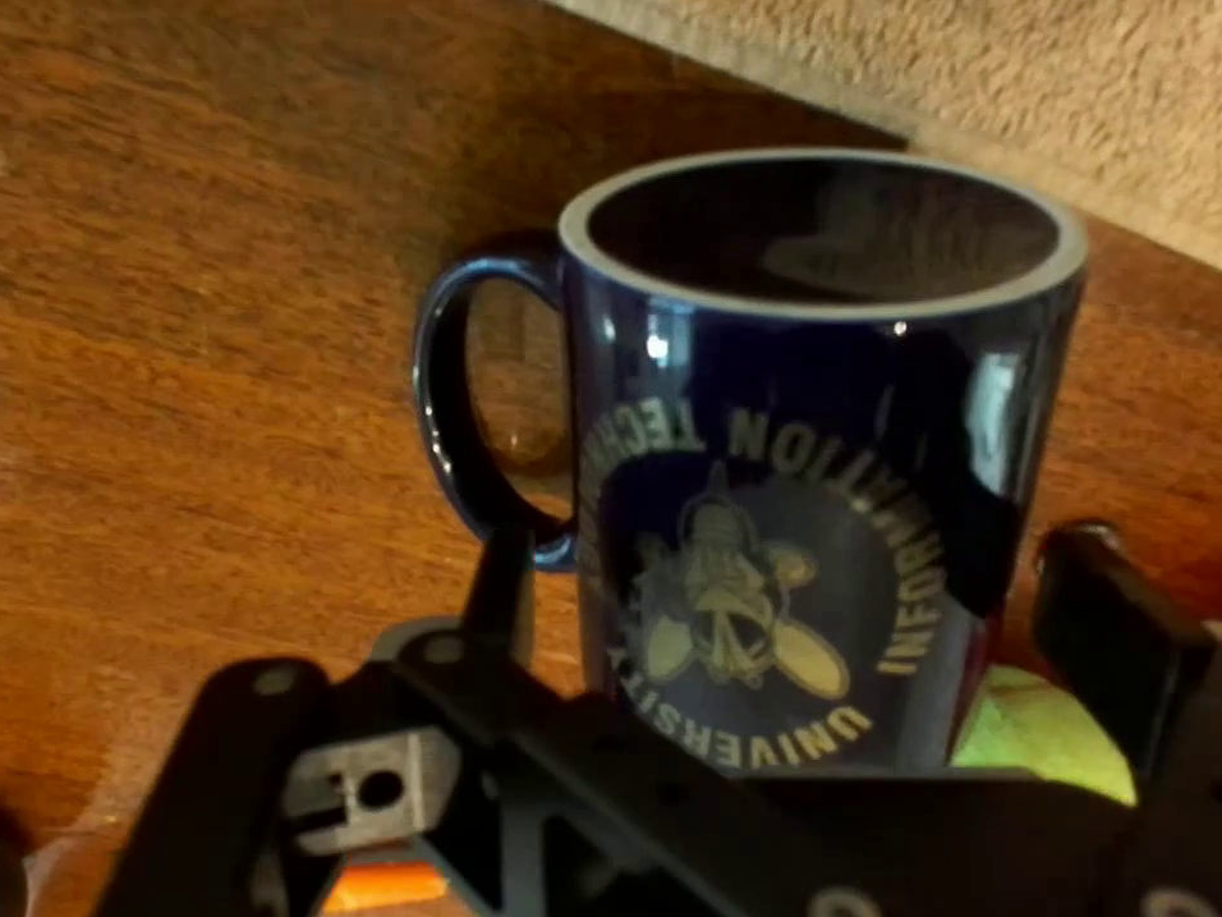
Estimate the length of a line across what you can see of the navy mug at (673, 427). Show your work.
Physical size ~ 11.9 cm
Opposite edges: (414, 365), (1025, 512)
Apparent size = sqrt((1025 - 414)**2 + (512 - 365)**2) = 628 px
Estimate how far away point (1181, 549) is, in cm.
23.9
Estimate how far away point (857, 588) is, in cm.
13.7
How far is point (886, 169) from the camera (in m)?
0.161
